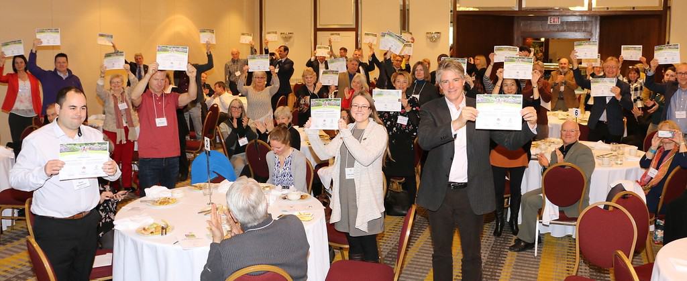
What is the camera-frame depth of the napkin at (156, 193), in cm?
459.0
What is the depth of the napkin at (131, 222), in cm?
385.9
